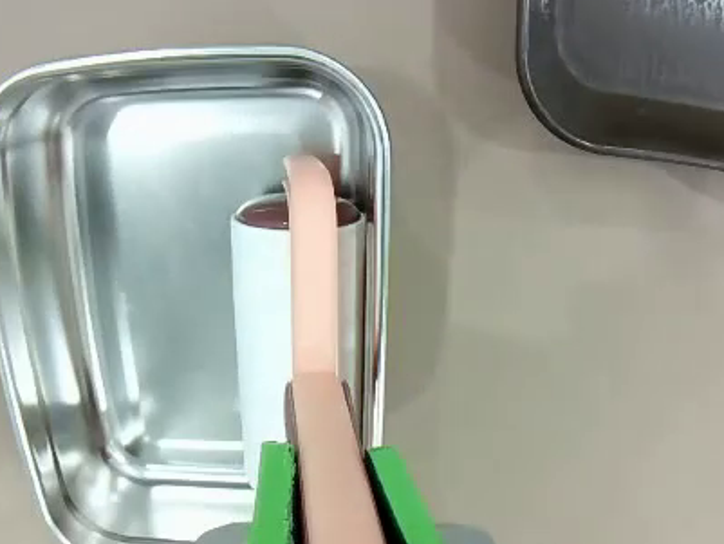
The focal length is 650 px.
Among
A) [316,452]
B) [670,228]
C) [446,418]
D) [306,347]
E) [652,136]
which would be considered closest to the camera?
[316,452]

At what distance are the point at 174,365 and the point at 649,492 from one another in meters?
0.225

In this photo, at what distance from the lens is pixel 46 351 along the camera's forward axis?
0.717 feet

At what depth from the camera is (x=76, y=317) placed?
23.8 centimetres

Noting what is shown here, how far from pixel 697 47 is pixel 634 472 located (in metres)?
0.187

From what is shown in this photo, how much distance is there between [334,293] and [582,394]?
142mm

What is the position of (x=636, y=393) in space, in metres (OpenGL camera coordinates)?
(0.119, -0.051, -0.263)

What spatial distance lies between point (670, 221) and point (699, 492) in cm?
14.1

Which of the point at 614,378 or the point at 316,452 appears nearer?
the point at 316,452

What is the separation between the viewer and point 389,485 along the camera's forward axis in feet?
0.424

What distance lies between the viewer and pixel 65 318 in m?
0.232

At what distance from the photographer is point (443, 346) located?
256mm

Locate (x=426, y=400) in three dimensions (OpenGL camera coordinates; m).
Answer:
(0.027, -0.052, -0.263)

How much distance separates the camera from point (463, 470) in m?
0.274

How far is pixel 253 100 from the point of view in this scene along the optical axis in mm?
224

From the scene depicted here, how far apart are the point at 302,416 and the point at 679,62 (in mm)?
188

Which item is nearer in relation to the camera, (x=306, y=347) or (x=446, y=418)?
(x=306, y=347)

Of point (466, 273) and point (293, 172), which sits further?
point (466, 273)

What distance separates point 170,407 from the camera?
26.1 centimetres

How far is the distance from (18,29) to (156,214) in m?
0.092

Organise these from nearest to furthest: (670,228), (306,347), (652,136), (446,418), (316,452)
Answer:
1. (316,452)
2. (306,347)
3. (652,136)
4. (670,228)
5. (446,418)

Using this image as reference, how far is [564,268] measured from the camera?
0.246 metres

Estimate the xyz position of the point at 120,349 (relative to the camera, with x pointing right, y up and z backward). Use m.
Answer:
(-0.098, -0.030, -0.252)
